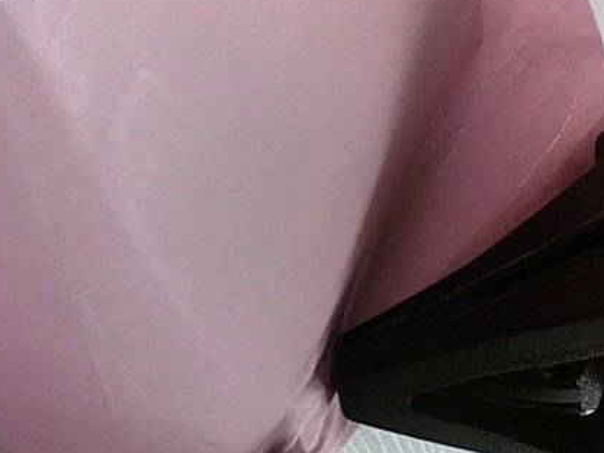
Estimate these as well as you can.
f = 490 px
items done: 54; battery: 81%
<question>How far from the camera would you say point (603, 414) is? Tell me briefly.</question>
<answer>Somewhere near 8.9 cm.</answer>
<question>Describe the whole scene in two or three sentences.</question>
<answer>A smooth, slightly see-through pink sheet of material, creased in places, fills most of the view. A black gripper finger reaches in from the right and touches or nearly touches it. A little of a pale, striped surface shows at the bottom.</answer>
<question>Less than 10 cm from the camera: is that where point (148, 105) is?</question>
<answer>Yes.</answer>
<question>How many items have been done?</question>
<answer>54 items</answer>
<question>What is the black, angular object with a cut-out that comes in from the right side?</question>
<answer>It is a finger of the gripper.</answer>
<question>What's nearer the camera in this picture, point (285, 446) or point (172, 450)? Tell me briefly.</question>
<answer>Point (172, 450), I think.</answer>
<question>Figure out whether point (172, 282) or point (373, 156) is nearer the camera. Answer in a sentence.</question>
<answer>Point (172, 282) is nearer the lens.</answer>
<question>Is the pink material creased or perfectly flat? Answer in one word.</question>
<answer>Creased</answer>
